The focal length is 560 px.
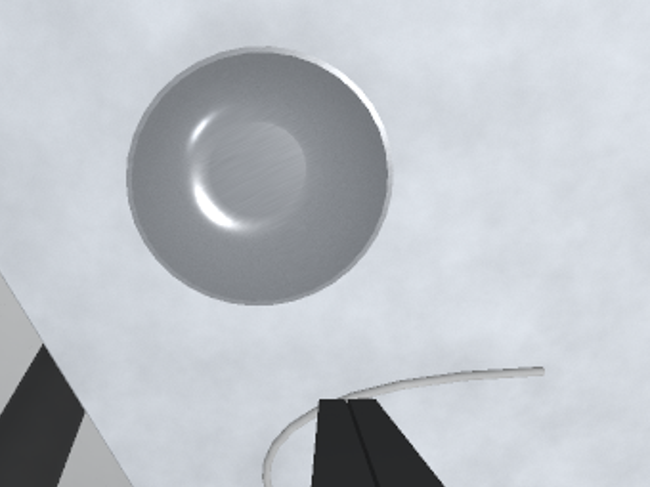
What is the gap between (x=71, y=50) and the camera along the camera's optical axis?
0.30 m

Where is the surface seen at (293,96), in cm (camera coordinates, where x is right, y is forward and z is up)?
(-2.0, 32.3, 8.5)

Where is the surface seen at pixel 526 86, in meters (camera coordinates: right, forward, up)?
(0.119, 0.356, 0.095)

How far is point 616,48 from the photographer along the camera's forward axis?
357 millimetres

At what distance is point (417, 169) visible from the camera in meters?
0.36

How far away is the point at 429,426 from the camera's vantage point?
0.44m

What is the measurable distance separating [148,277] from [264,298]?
0.279 ft

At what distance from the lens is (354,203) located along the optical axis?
0.34 m

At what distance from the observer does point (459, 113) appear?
0.35 meters

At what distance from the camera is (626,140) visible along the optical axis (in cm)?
37.9

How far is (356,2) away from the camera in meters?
0.32

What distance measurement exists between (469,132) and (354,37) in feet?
0.31

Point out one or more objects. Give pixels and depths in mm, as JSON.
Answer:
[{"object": "bowl", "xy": [259, 176], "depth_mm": 344}]
